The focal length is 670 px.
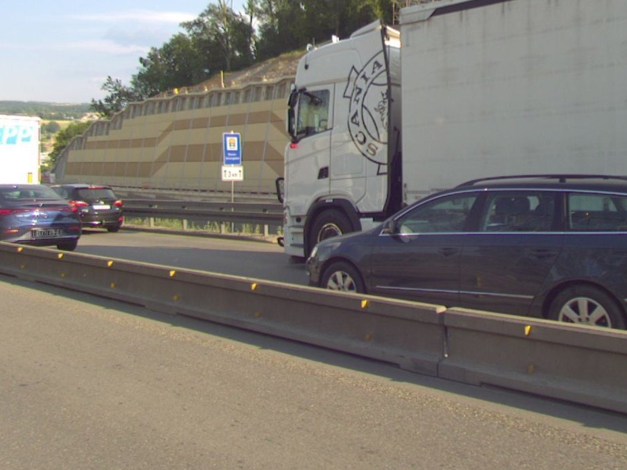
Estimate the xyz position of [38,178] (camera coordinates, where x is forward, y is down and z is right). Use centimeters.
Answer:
(2639, -210, -1023)

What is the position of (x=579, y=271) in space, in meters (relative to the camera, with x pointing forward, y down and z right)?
(5.16, 0.28, 2.10)

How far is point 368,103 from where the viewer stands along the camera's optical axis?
10.3 meters

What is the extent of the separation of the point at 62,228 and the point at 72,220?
1.07ft

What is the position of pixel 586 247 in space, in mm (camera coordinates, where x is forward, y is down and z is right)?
(5163, 96, 2150)

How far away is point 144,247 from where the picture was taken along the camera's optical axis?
54.3 feet

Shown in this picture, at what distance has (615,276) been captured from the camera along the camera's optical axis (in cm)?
500

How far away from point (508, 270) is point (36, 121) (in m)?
24.4

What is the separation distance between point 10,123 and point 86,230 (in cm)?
1340

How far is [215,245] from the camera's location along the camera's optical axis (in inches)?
657

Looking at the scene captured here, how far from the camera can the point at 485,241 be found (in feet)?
19.2

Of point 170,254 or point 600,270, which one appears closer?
point 600,270

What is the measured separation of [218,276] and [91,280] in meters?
2.08

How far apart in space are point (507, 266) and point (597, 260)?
80 cm

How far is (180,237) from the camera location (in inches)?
774

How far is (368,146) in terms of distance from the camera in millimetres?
10393

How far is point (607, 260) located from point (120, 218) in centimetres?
1790

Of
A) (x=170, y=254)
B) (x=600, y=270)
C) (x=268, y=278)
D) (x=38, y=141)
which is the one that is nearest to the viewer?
(x=600, y=270)

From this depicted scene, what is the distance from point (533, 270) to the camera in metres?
5.48

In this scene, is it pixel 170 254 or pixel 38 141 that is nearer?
pixel 170 254

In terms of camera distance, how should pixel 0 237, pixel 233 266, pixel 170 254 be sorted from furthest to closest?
pixel 170 254, pixel 0 237, pixel 233 266

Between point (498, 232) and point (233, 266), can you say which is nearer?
point (498, 232)

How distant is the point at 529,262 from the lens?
5507mm
